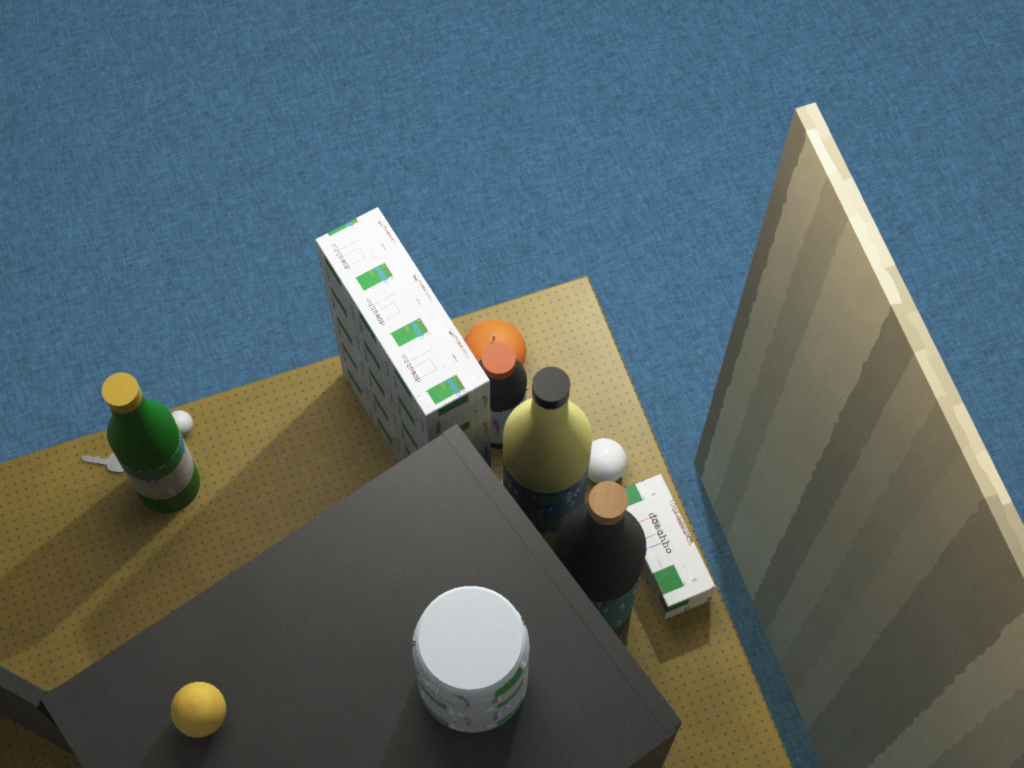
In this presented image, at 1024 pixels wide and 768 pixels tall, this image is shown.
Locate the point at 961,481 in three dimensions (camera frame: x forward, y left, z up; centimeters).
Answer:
(151.4, -38.5, -8.4)

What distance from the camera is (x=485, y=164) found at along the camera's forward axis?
8.732 feet

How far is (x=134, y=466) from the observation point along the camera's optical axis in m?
1.548

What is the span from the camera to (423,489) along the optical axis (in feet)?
4.515

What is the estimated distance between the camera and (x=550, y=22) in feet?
9.059

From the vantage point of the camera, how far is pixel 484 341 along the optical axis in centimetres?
167.3

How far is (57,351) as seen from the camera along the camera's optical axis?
2538mm

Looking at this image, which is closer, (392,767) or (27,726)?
(392,767)

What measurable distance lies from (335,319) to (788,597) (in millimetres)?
861

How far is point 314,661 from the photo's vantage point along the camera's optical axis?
1.323m

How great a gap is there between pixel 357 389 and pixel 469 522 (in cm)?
35.6

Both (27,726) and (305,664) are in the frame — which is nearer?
(305,664)

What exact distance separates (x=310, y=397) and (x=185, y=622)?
41.5 centimetres

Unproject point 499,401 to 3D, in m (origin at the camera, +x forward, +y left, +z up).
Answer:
(1.586, 0.011, -0.016)

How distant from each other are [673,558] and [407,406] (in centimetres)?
30.6

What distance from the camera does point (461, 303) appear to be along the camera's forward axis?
101.22 inches

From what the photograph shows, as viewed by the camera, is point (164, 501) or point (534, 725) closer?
point (534, 725)
